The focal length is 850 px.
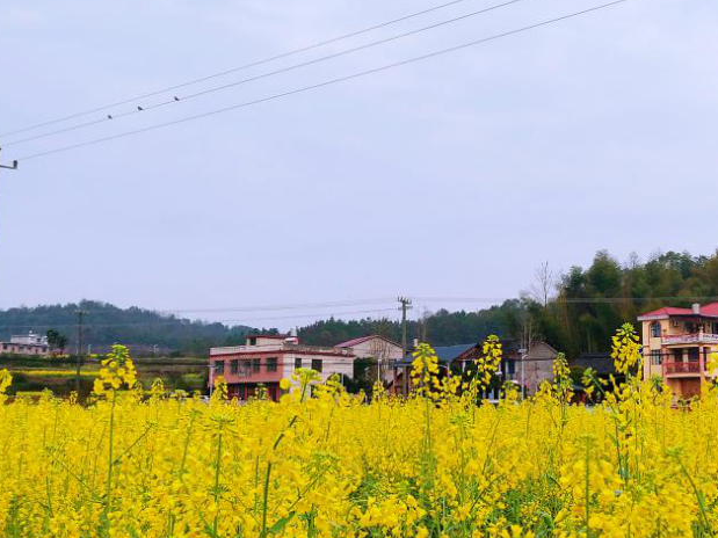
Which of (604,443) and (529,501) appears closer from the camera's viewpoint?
(604,443)

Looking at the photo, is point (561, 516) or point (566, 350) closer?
point (561, 516)

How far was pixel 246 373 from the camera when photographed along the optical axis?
2673 inches

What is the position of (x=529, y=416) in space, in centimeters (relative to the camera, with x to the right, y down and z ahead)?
(173, 150, 850)

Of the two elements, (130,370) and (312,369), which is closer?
(312,369)

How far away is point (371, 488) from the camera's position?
5.47 m

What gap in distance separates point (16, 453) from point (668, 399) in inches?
217

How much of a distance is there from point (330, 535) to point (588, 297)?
69.8 metres

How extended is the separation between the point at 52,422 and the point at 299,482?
6.19 meters

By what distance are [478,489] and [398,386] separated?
52.5 meters

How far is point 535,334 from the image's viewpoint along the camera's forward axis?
219ft

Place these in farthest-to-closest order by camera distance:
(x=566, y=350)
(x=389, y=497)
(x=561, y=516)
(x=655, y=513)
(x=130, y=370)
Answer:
(x=566, y=350), (x=130, y=370), (x=389, y=497), (x=561, y=516), (x=655, y=513)

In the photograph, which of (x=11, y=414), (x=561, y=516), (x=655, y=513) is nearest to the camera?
(x=655, y=513)

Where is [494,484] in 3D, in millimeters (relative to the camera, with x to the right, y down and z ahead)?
(857, 1357, 5321)

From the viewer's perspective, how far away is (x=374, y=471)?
787 cm

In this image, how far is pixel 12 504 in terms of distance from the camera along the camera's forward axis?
17.7 feet

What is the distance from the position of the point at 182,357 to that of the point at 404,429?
232ft

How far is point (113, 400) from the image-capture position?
15.7ft

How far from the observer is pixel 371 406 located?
11285 millimetres

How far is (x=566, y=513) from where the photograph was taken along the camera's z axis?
2.73 meters

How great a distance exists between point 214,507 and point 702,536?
2073 millimetres

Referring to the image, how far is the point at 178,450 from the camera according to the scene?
4.73m

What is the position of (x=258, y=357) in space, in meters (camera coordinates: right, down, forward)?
(-7.84, 6.99, 67.99)
